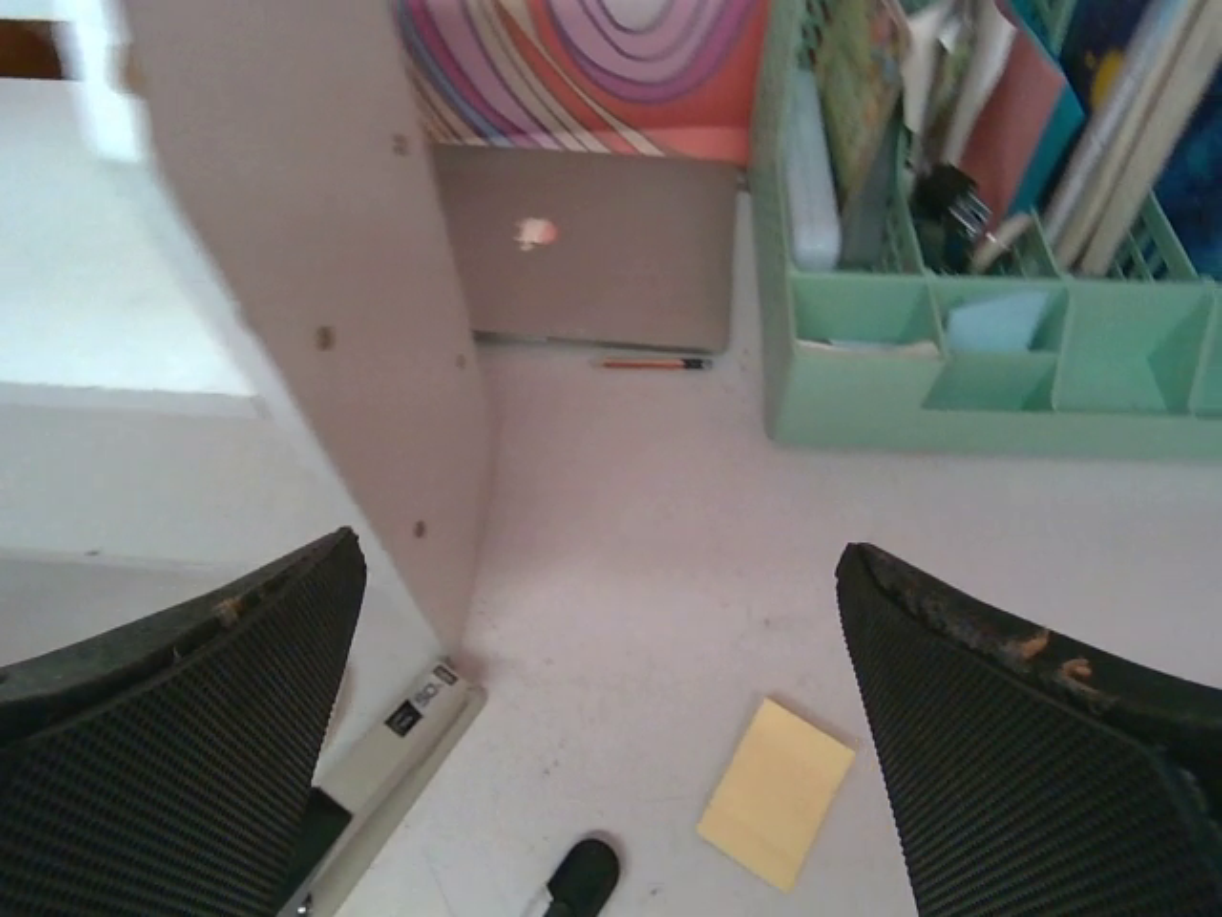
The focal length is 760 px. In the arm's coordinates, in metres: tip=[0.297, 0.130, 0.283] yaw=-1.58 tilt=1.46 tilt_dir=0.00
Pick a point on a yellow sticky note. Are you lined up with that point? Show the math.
Yellow sticky note: pixel (774, 793)
Spot straight below the gripper: (629, 804)
Error right in the picture ≈ 0.073 m
Error up in the picture ≈ 0.005 m
Picture right, in the arm's axes = (cos(yaw), sin(yaw)) = (cos(-1.58), sin(-1.58)) = (-0.009, -1.000)
Picture up, in the arm's axes = (-sin(yaw), cos(yaw)) = (1.000, -0.009)
Move = error right × picture right + error up × picture up = 0.073 × (-0.009, -1.000) + 0.005 × (1.000, -0.009) = (0.004, -0.073) m
New position = tip + move = (0.297, 0.130) + (0.004, -0.073) = (0.301, 0.057) m
Length of the move = √(0.004² + (-0.073)²) = 0.073 m
Lined up (within 0.02 m)? 0.073 ≥ 0.02, so no
